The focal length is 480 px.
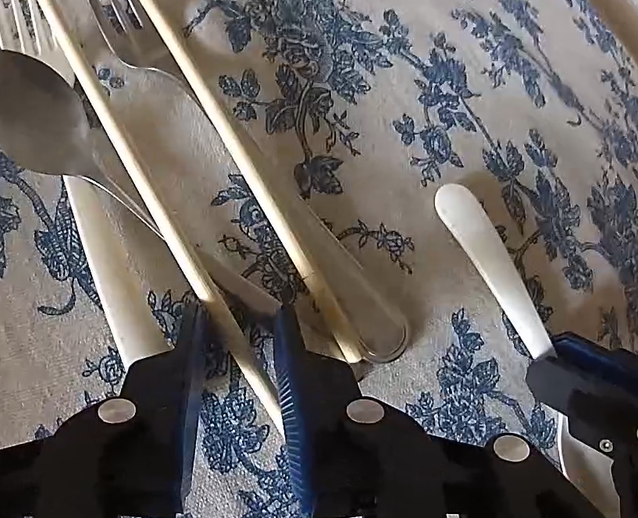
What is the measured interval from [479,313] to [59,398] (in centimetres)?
13.1

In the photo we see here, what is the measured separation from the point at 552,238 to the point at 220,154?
0.131 metres

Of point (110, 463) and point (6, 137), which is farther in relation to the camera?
point (6, 137)

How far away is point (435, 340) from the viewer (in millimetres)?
149

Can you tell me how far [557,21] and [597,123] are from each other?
0.073 m

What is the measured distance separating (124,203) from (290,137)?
59mm

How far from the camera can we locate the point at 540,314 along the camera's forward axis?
0.538 ft

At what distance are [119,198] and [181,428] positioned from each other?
3.05 inches

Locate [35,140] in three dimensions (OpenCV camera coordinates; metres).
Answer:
(-0.080, -0.033, 0.116)

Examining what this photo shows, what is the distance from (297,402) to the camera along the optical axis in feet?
0.285

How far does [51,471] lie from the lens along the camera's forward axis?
0.201ft

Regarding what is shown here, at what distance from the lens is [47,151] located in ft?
0.390

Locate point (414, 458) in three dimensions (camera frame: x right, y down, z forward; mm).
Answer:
(16, 33, 73)

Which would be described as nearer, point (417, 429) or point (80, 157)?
point (417, 429)

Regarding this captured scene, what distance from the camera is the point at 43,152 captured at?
0.118 meters

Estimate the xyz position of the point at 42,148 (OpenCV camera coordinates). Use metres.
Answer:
(-0.078, -0.030, 0.118)

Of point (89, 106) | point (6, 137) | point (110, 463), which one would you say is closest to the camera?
point (110, 463)

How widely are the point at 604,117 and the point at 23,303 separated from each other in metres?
0.271

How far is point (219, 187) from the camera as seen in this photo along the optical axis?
0.471ft

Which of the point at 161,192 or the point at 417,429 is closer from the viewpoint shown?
the point at 417,429

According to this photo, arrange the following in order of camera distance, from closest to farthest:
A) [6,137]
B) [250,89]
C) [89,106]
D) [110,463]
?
[110,463] → [6,137] → [89,106] → [250,89]

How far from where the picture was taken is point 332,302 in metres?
0.135

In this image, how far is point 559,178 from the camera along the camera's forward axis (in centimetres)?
18.8
